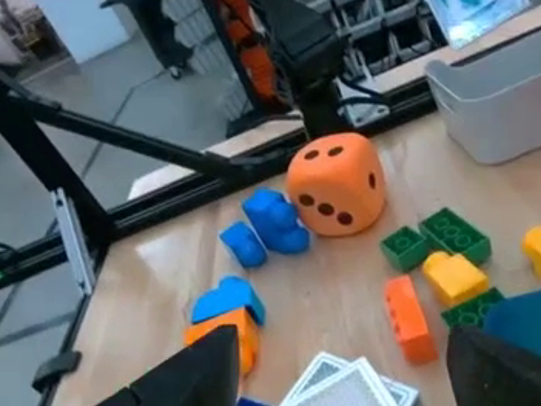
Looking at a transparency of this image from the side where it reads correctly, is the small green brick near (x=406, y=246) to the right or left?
right
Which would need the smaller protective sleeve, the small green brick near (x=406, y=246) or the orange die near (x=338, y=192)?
the small green brick
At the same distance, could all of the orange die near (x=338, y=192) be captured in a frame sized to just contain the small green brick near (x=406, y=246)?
no
